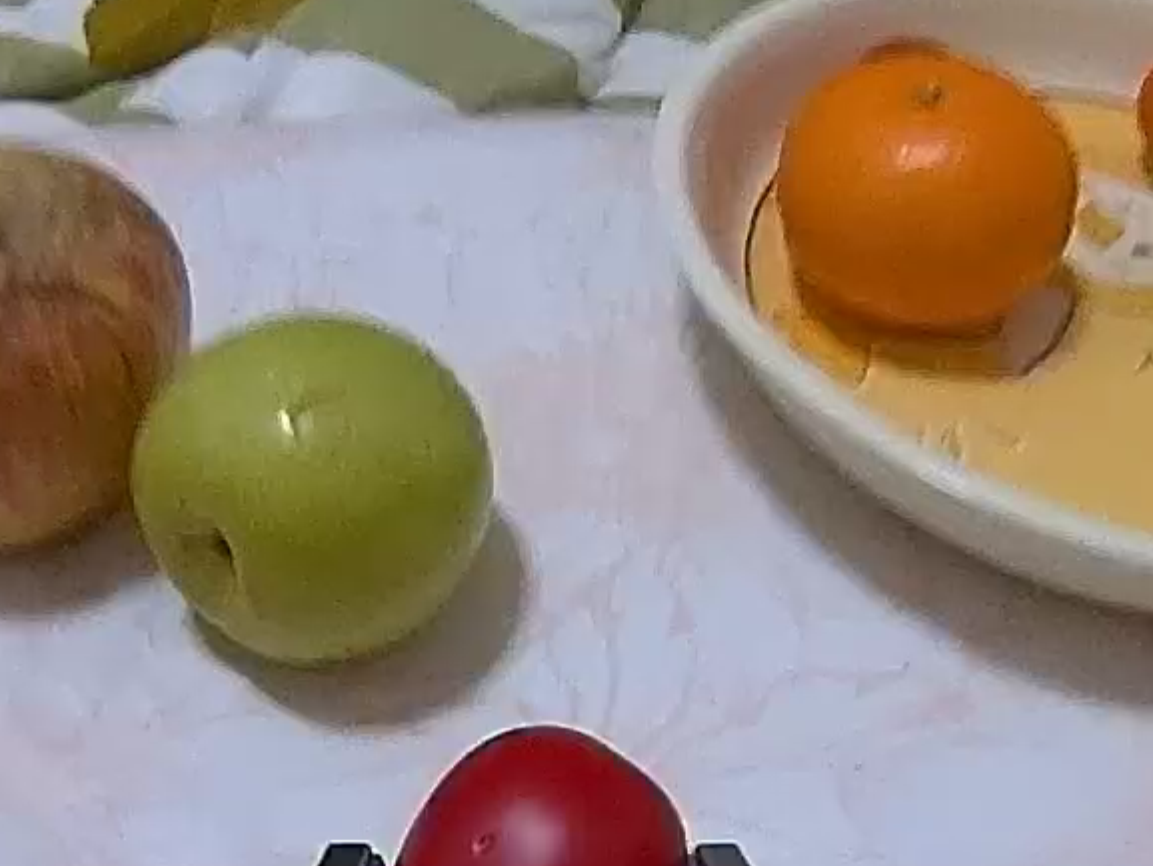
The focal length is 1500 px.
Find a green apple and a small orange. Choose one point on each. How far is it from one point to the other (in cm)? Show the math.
Green apple: pixel (306, 465), depth ≈ 21.1 cm
Small orange: pixel (928, 185), depth ≈ 25.5 cm
Gap across the image ≈ 11.5 cm
Depth gap = 25.5 - 21.1 = 4.4 cm
Distance = sqrt(gap across the image^2 + depth gap^2) = sqrt(11.5^2 + 4.4^2) = 12.3 cm
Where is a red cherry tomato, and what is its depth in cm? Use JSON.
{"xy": [540, 863], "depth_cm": 13.1}
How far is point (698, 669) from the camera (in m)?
0.24
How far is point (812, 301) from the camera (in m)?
0.29
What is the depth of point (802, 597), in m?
0.25
